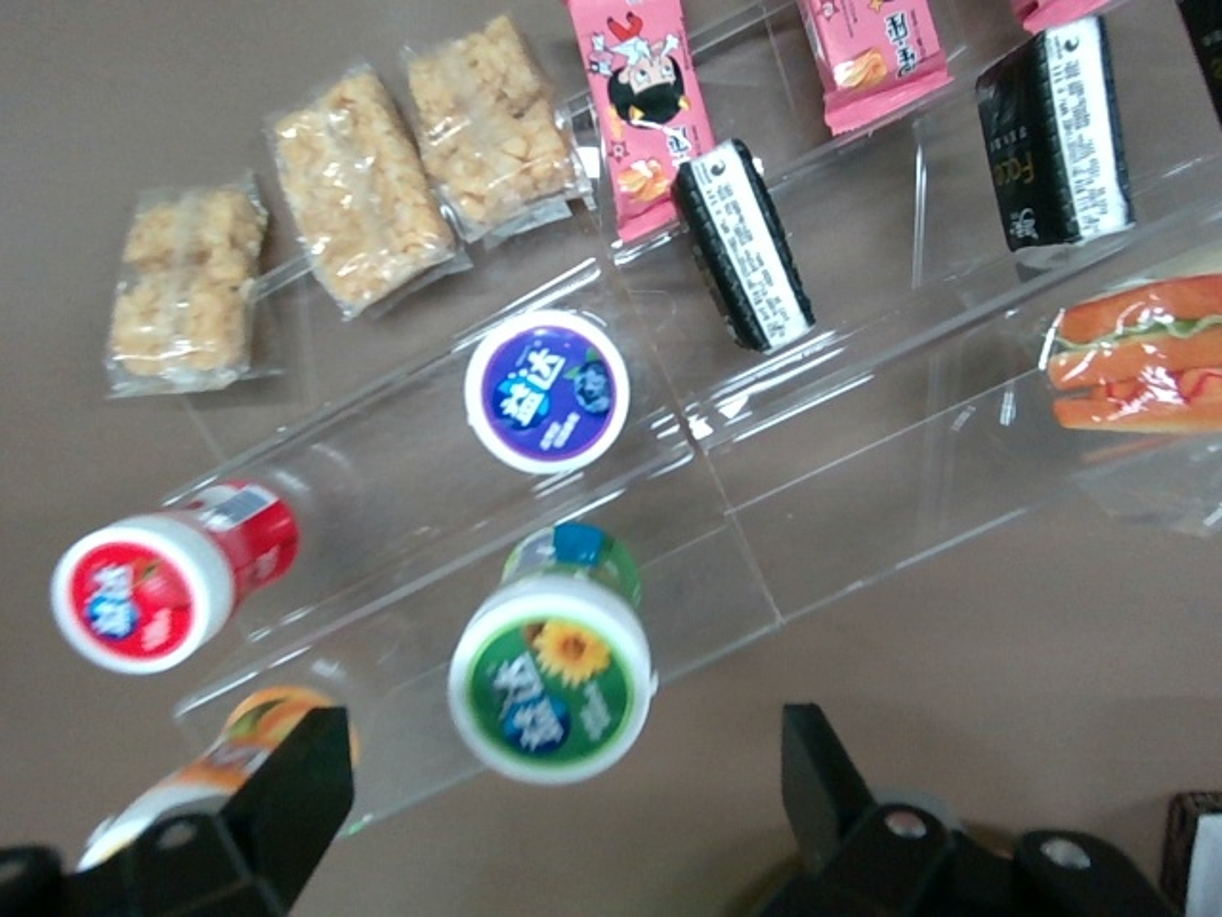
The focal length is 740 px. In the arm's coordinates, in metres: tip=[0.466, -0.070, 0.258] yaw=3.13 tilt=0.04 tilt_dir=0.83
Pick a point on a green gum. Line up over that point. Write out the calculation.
Green gum: at (550, 669)
Where the gripper would land: (587, 638)
Offset right in the picture ≈ -0.010 m
Offset up in the picture ≈ -0.009 m
Picture right, in the arm's axes = (cos(yaw), sin(yaw)) = (cos(3.13), sin(3.13)) = (-1.000, 0.012)
Picture up, in the arm's axes = (-sin(yaw), cos(yaw)) = (-0.012, -1.000)
Move = offset right * picture right + offset up * picture up = -0.010 * (-1.000, 0.012) + (-0.009) * (-0.012, -1.000) = (0.010, 0.009) m
Goal = tip + move = (0.466, -0.070) + (0.010, 0.009) = (0.476, -0.061) m
Length of the move = sqrt(0.010^2 + 0.009^2) = 0.013 m
Lined up already (within 0.02 m)? 0.013 < 0.02, so yes
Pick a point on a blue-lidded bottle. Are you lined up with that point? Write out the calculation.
Blue-lidded bottle: at (548, 390)
Where the gripper would land: (587, 638)
Offset right in the picture ≈ -0.015 m
Offset up in the picture ≈ 0.061 m
Picture right, in the arm's axes = (cos(yaw), sin(yaw)) = (cos(3.13), sin(3.13)) = (-1.000, 0.012)
Picture up, in the arm's axes = (-sin(yaw), cos(yaw)) = (-0.012, -1.000)
Move = offset right * picture right + offset up * picture up = -0.015 * (-1.000, 0.012) + 0.061 * (-0.012, -1.000) = (0.014, -0.061) m
Goal = tip + move = (0.466, -0.070) + (0.014, -0.061) = (0.480, -0.131) m
Length of the move = sqrt(0.014^2 + (-0.061)^2) = 0.063 m
Lined up (within 0.02 m)? 0.063 >= 0.02, so no
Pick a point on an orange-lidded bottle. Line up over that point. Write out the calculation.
Orange-lidded bottle: at (210, 767)
Where the gripper would land: (587, 638)
Offset right in the picture ≈ -0.122 m
Offset up in the picture ≈ -0.052 m
Picture right, in the arm's axes = (cos(yaw), sin(yaw)) = (cos(3.13), sin(3.13)) = (-1.000, 0.012)
Picture up, in the arm's axes = (-sin(yaw), cos(yaw)) = (-0.012, -1.000)
Move = offset right * picture right + offset up * picture up = -0.122 * (-1.000, 0.012) + (-0.052) * (-0.012, -1.000) = (0.123, 0.051) m
Goal = tip + move = (0.466, -0.070) + (0.123, 0.051) = (0.589, -0.019) m
Length of the move = sqrt(0.123^2 + 0.051^2) = 0.133 m
Lined up already (within 0.02 m)? 0.133 >= 0.02, so no
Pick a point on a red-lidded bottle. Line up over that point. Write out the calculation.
Red-lidded bottle: at (165, 583)
Where the gripper would land: (587, 638)
Offset right in the picture ≈ -0.154 m
Offset up in the picture ≈ -0.003 m
Picture right, in the arm's axes = (cos(yaw), sin(yaw)) = (cos(3.13), sin(3.13)) = (-1.000, 0.012)
Picture up, in the arm's axes = (-sin(yaw), cos(yaw)) = (-0.012, -1.000)
Move = offset right * picture right + offset up * picture up = -0.154 * (-1.000, 0.012) + (-0.003) * (-0.012, -1.000) = (0.154, 0.001) m
Goal = tip + move = (0.466, -0.070) + (0.154, 0.001) = (0.620, -0.069) m
Length of the move = sqrt(0.154^2 + 0.001^2) = 0.154 m
Lined up already (within 0.02 m)? 0.154 >= 0.02, so no
